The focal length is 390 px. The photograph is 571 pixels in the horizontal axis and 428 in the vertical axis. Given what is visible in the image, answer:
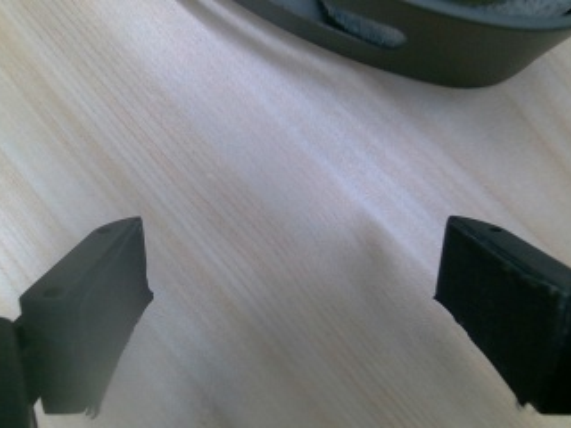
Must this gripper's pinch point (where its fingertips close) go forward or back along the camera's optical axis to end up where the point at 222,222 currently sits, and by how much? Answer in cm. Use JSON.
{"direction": "forward", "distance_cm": 2.2}

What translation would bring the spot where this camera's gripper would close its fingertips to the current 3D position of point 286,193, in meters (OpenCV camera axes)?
(-0.001, -0.014, 0.022)

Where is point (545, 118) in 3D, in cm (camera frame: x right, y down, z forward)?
(8.8, -3.3, 13.8)

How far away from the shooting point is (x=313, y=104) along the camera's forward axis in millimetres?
136

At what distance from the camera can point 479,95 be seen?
0.14m

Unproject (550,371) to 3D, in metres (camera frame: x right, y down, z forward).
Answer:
(0.045, 0.027, 0.070)

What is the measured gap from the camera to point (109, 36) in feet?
0.44

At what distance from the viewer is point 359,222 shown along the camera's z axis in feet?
0.45

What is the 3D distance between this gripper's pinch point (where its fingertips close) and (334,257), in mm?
29

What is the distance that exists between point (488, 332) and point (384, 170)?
6.6 centimetres

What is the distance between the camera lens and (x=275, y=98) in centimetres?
13.5

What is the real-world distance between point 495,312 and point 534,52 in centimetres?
7.8

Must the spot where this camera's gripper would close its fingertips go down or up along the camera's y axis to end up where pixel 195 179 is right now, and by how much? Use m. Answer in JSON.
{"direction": "up", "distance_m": 0.019}

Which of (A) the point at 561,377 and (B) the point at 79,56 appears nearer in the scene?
(A) the point at 561,377

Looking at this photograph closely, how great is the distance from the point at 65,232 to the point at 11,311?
0.111 feet

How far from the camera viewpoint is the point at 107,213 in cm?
13.3

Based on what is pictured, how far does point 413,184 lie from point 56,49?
13.5cm

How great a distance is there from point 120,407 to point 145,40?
0.13 metres

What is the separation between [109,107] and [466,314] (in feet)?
0.42

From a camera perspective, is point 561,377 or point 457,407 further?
point 457,407

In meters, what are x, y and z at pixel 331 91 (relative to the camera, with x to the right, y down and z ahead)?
(0.016, -0.042, 0.136)

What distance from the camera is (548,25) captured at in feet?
0.31

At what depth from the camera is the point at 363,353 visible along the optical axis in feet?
0.44

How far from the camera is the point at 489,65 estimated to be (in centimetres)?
11.9
